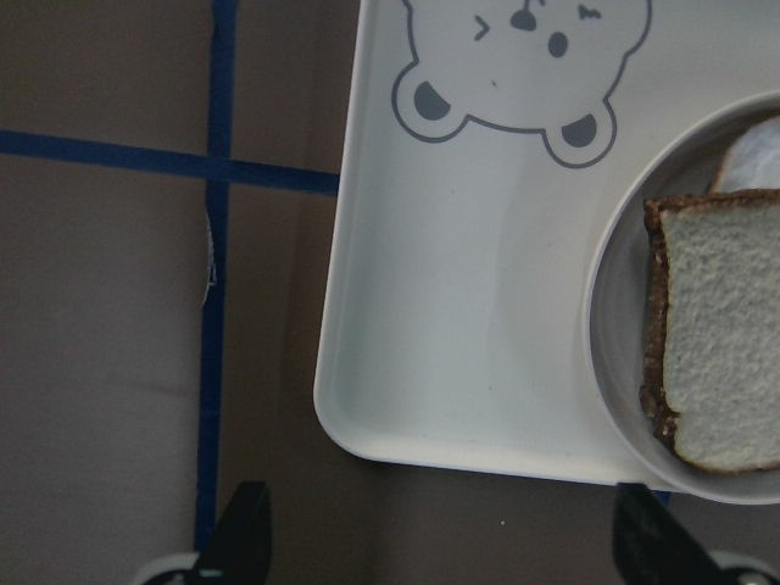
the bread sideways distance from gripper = 131mm right.
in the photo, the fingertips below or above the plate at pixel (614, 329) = Below.
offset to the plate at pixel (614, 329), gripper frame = 95mm right, then 27mm up, then 122mm forward.
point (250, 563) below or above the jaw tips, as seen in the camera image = Below.
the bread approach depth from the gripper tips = 95mm.
